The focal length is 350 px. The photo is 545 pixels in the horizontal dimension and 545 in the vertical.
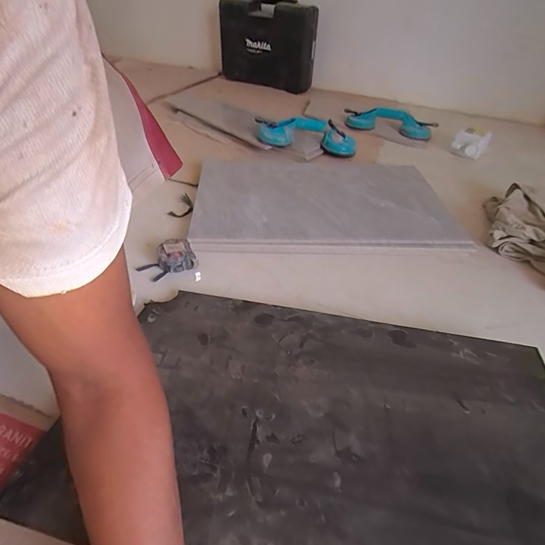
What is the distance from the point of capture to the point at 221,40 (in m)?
1.813

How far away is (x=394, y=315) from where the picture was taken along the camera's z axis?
609 mm

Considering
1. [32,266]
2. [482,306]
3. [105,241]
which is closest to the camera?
[32,266]

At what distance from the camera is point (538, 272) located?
722 millimetres

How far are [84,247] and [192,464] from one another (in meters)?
0.283

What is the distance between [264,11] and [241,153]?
910mm

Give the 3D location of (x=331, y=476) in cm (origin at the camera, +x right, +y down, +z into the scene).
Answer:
(6.2, 21.5, 36.7)

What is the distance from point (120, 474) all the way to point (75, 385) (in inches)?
2.75

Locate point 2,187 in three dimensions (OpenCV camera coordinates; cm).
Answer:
(-13.0, -4.1, 16.8)

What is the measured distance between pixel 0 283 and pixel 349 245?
2.055 feet

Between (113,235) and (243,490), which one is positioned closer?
(113,235)

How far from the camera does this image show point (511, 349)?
0.498m

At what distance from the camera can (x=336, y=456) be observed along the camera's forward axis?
383 millimetres

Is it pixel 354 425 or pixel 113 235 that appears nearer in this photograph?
pixel 113 235

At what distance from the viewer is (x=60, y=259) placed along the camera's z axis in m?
0.195

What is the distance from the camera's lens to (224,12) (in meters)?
1.712

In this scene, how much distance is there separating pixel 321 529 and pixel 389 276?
0.464 metres

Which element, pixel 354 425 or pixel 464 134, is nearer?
pixel 354 425

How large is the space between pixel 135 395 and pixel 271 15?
70.07 inches

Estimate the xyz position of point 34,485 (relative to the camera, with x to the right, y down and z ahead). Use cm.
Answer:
(-24.6, 22.1, 36.1)

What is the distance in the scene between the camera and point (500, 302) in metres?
0.638

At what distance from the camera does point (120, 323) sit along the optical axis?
24.9 centimetres

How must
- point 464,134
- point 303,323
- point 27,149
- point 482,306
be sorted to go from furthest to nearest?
point 464,134
point 482,306
point 303,323
point 27,149
